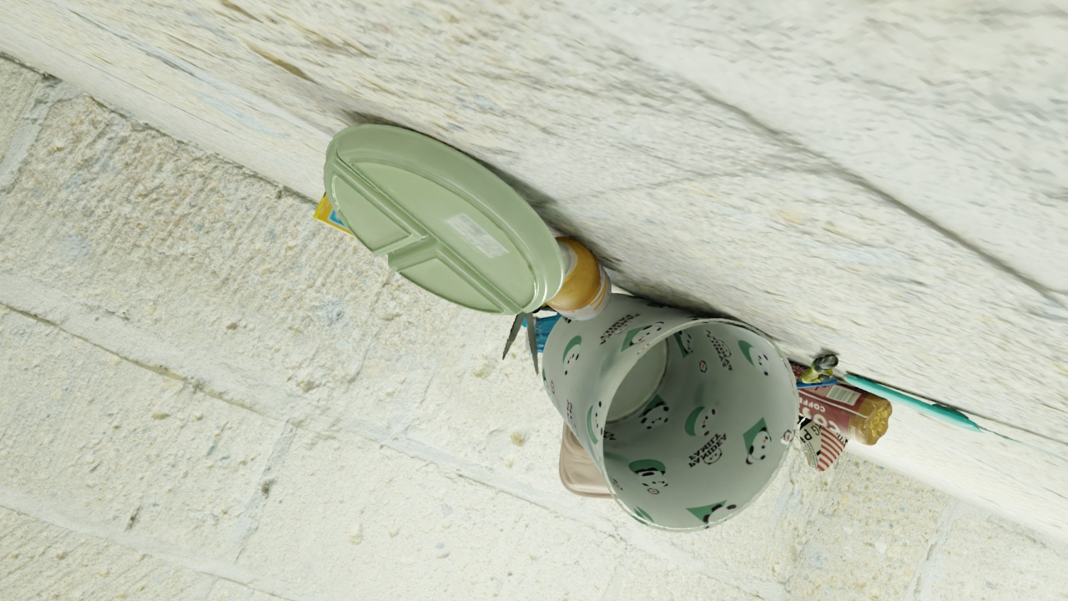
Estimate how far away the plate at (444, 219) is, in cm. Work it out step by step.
Opposite edges: (328, 144), (555, 295)
True span across the view: about 23.2 cm
Apparent span = sqrt((555 - 328)^2 + (295 - 144)^2) = 273 px
Focal length: about 770 px
Distance = focal length * true span / apparent span = 770 * 23.2 / 273 = 65.4 cm
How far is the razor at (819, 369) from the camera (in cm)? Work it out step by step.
Opposite edges: (796, 381), (837, 381)
True span across the view: about 4.1 cm
Apparent span = 837 - 796 = 41 px
Distance = focal length * true span / apparent span = 770 * 4.1 / 41 = 77.0 cm
